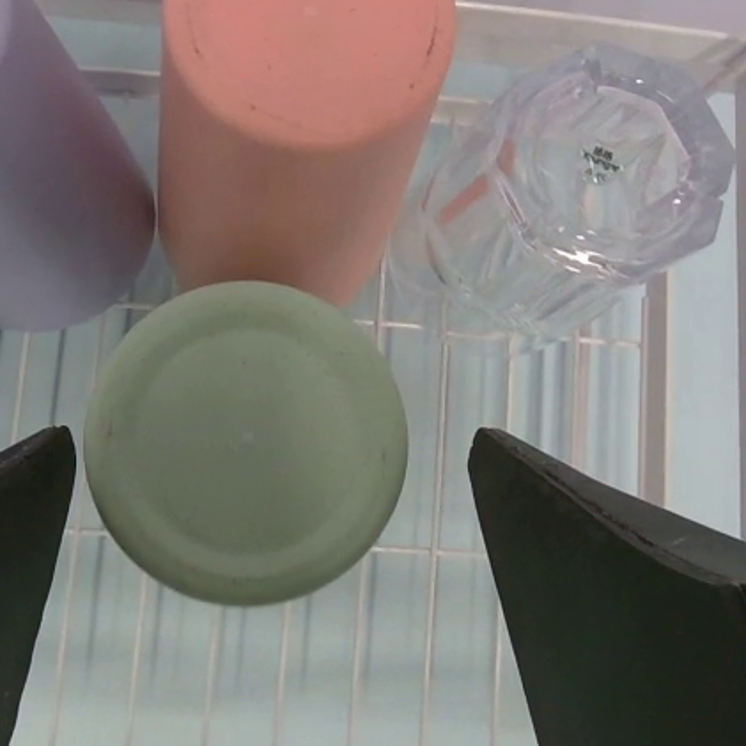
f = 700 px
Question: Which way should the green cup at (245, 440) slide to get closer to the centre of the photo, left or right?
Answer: right

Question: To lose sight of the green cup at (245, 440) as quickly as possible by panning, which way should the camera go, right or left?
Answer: right

